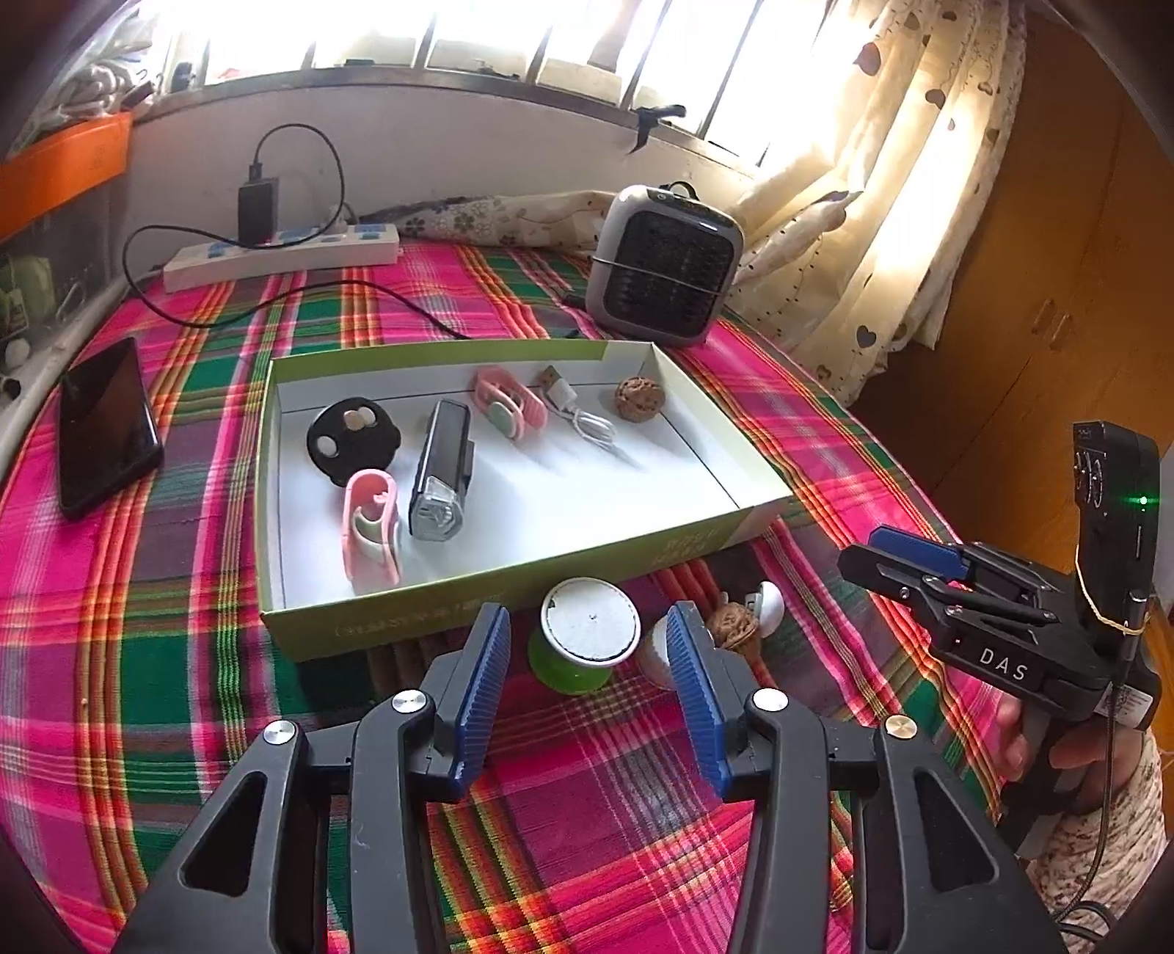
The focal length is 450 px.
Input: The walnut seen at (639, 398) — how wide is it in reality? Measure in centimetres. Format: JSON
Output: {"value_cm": 3.0}
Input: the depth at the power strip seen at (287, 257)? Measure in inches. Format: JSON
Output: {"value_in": 12.2}
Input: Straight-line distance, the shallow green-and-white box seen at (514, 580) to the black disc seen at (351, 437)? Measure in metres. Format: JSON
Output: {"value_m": 0.101}
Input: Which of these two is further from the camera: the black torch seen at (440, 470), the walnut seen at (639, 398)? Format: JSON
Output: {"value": "walnut"}
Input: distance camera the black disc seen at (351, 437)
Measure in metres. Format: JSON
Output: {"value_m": 0.179}
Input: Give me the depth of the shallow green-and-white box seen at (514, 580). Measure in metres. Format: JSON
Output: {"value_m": 0.149}
